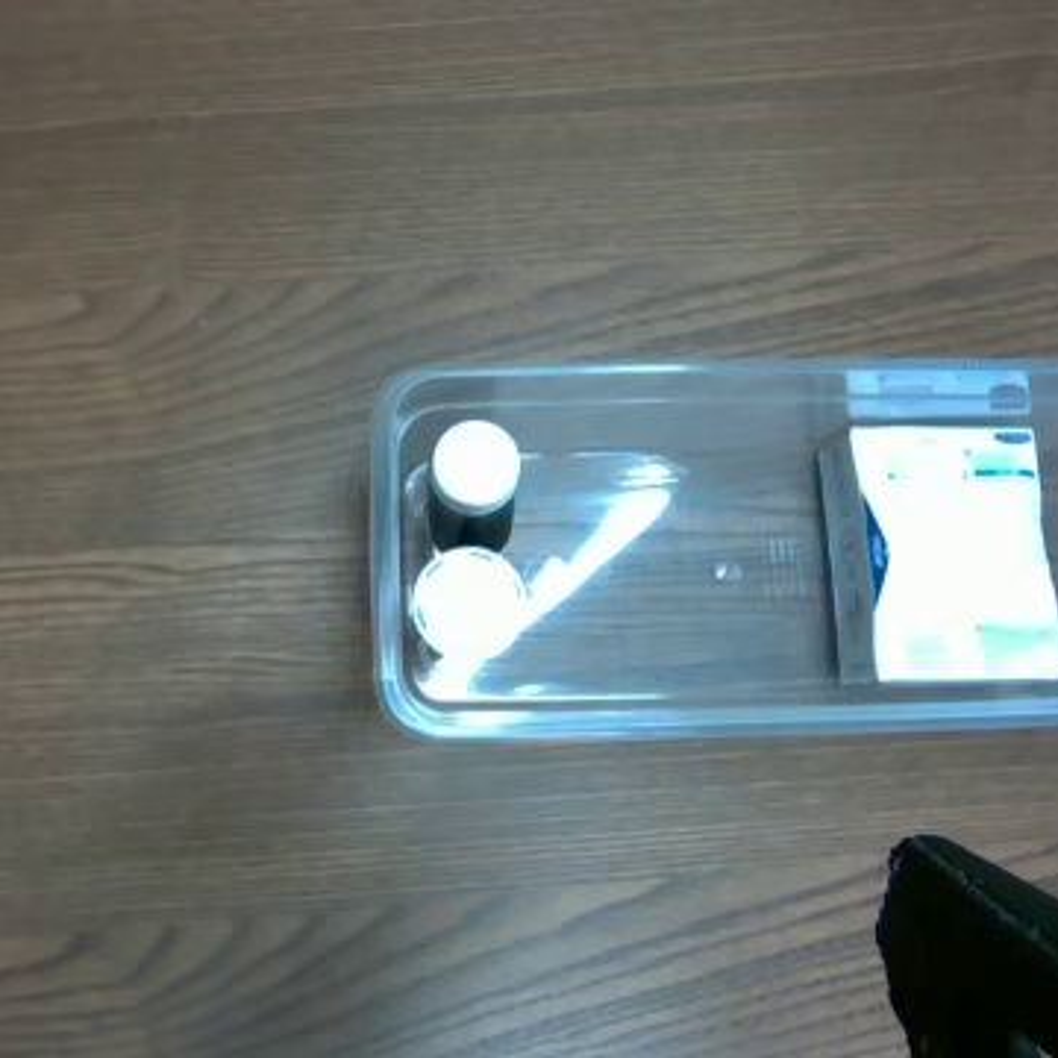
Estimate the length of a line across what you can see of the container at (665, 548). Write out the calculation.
Real span: about 13.7 cm
Opposite edges: (815, 363), (823, 734)
Span in pixels = sqrt((823 - 815)^2 + (734 - 363)^2) = 371 px
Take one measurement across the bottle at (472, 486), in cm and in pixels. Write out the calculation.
Real span: about 2.8 cm
Opposite edges: (430, 486), (515, 486)
Span in pixels = 515 - 430 = 85 px
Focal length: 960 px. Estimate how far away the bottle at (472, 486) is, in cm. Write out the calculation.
Depth = focal length * real span / span in pixels = 960 * 2.8 / 85 = 31.6 cm
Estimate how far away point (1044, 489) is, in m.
0.45
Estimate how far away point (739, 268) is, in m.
0.46
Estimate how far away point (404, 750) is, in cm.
41.5
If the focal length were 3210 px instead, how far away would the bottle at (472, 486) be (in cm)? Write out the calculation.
Depth = focal length * real span / span in pixels = 3210 * 2.8 / 85 = 105.7 cm
